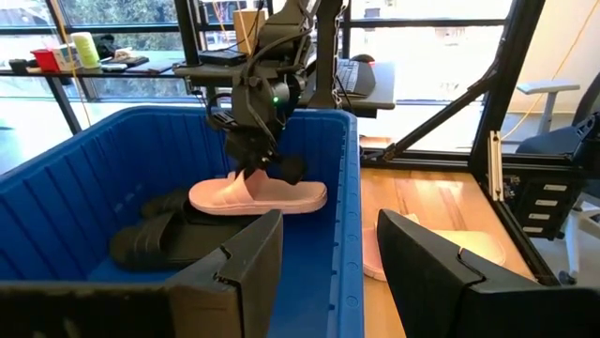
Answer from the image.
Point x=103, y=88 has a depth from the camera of 3.48 m.
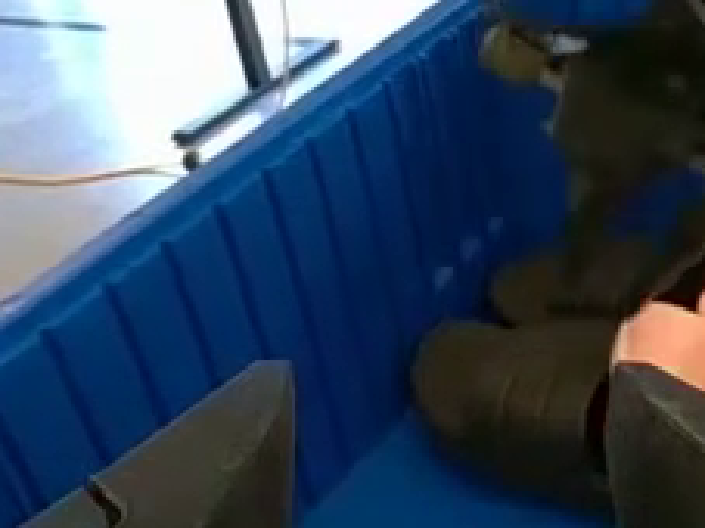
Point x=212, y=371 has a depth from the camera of 0.44 m.
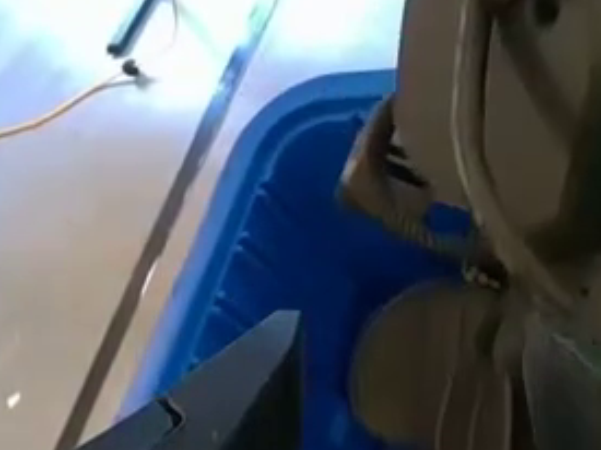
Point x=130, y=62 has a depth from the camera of 2.61 m.
